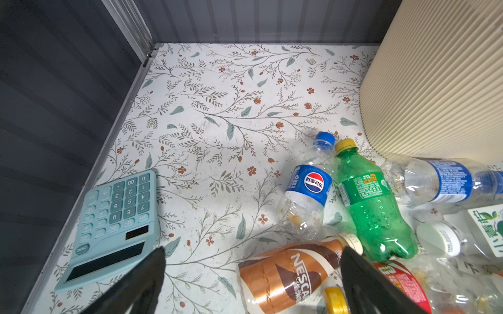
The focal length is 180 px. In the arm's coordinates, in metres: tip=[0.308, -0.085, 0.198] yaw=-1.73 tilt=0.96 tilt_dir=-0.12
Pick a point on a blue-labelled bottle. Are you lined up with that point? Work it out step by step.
Blue-labelled bottle: pixel (310, 190)
Where the gripper would land if it went straight down: (257, 258)
Offset right in the picture ≈ 0.072 m
Offset up in the picture ≈ 0.073 m
Picture right, in the arm's axes = (cos(yaw), sin(yaw)) = (cos(-1.73), sin(-1.73)) = (-0.159, -0.987)
Picture up, in the arm's axes = (-sin(yaw), cos(yaw)) = (0.987, -0.159)
Move = offset right × picture right + offset up × picture up = 0.072 × (-0.159, -0.987) + 0.073 × (0.987, -0.159) = (0.061, -0.083) m
New position = tip + move = (0.308, -0.085) + (0.061, -0.083) = (0.369, -0.168) m
Length of the move = √(0.061² + (-0.083)²) = 0.103 m
Lined up (within 0.02 m)? 0.103 ≥ 0.02, so no
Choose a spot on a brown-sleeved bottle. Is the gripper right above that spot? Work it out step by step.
Brown-sleeved bottle: pixel (288, 277)
Where the gripper would land if it went straight down: (257, 258)
Offset right in the picture ≈ 0.034 m
Offset up in the picture ≈ -0.018 m
Picture right, in the arm's axes = (cos(yaw), sin(yaw)) = (cos(-1.73), sin(-1.73)) = (-0.159, -0.987)
Picture up, in the arm's axes = (-sin(yaw), cos(yaw)) = (0.987, -0.159)
Move = offset right × picture right + offset up × picture up = 0.034 × (-0.159, -0.987) + (-0.018) × (0.987, -0.159) = (-0.023, -0.031) m
New position = tip + move = (0.308, -0.085) + (-0.023, -0.031) = (0.285, -0.116) m
Length of the move = √((-0.023)² + (-0.031)²) = 0.039 m
Lined up (within 0.02 m)? 0.039 ≥ 0.02, so no
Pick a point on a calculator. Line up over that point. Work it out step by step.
Calculator: pixel (116, 222)
Where the gripper would land if it went straight down: (257, 258)
Offset right in the picture ≈ -0.213 m
Offset up in the picture ≈ 0.047 m
Picture right, in the arm's axes = (cos(yaw), sin(yaw)) = (cos(-1.73), sin(-1.73)) = (-0.159, -0.987)
Picture up, in the arm's axes = (-sin(yaw), cos(yaw)) = (0.987, -0.159)
Move = offset right × picture right + offset up × picture up = -0.213 × (-0.159, -0.987) + 0.047 × (0.987, -0.159) = (0.080, 0.203) m
New position = tip + move = (0.308, -0.085) + (0.080, 0.203) = (0.388, 0.118) m
Length of the move = √(0.080² + 0.203²) = 0.218 m
Lined up before the move (within 0.02 m)? 0.218 ≥ 0.02, so no
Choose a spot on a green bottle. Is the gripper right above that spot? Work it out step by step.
Green bottle: pixel (372, 207)
Where the gripper would land if it went straight down: (257, 258)
Offset right in the picture ≈ 0.149 m
Offset up in the picture ≈ 0.052 m
Picture right, in the arm's axes = (cos(yaw), sin(yaw)) = (cos(-1.73), sin(-1.73)) = (-0.159, -0.987)
Picture up, in the arm's axes = (-sin(yaw), cos(yaw)) = (0.987, -0.159)
Move = offset right × picture right + offset up × picture up = 0.149 × (-0.159, -0.987) + 0.052 × (0.987, -0.159) = (0.028, -0.155) m
New position = tip + move = (0.308, -0.085) + (0.028, -0.155) = (0.336, -0.240) m
Length of the move = √(0.028² + (-0.155)²) = 0.158 m
Lined up (within 0.02 m)? 0.158 ≥ 0.02, so no
